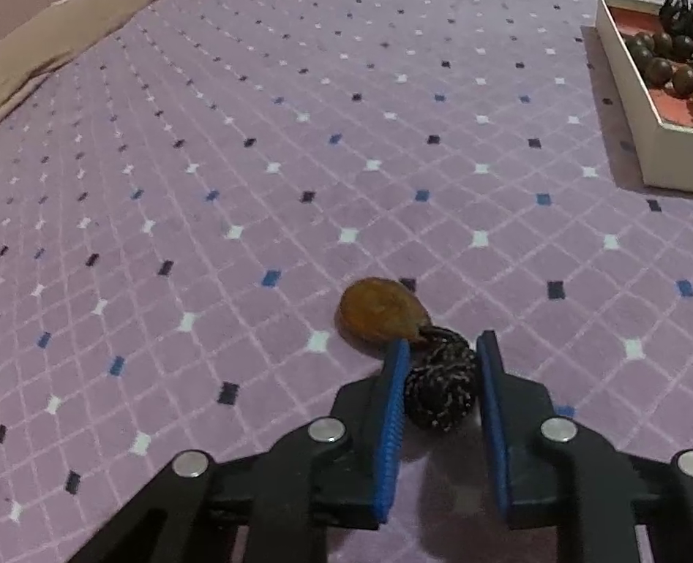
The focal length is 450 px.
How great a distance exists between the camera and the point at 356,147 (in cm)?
23.5

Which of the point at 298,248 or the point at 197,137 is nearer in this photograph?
the point at 298,248

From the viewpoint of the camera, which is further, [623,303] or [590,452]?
[623,303]

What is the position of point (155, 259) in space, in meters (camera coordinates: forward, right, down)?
(0.201, -0.091, -0.008)

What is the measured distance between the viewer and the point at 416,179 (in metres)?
0.21

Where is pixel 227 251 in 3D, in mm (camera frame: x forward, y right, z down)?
(196, -53, -12)

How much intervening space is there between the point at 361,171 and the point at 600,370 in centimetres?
14.5

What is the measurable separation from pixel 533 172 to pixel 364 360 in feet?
0.41

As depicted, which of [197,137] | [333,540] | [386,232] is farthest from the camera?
[197,137]

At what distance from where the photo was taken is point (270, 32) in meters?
0.41

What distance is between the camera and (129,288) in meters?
0.19

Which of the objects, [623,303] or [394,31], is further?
[394,31]

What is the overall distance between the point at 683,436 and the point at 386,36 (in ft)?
1.20

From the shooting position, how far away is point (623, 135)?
206 mm

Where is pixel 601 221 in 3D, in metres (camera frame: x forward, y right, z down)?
(0.168, 0.107, -0.024)

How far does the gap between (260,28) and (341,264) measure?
14.36 inches

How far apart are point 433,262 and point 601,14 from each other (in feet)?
0.92

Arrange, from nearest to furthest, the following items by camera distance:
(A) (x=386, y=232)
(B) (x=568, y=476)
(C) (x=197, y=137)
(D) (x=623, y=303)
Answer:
(B) (x=568, y=476), (D) (x=623, y=303), (A) (x=386, y=232), (C) (x=197, y=137)

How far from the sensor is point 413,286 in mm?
165

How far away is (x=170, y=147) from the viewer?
0.899 ft

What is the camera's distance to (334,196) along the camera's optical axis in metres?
0.21

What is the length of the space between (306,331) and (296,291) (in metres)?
0.02

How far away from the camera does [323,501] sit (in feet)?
0.22
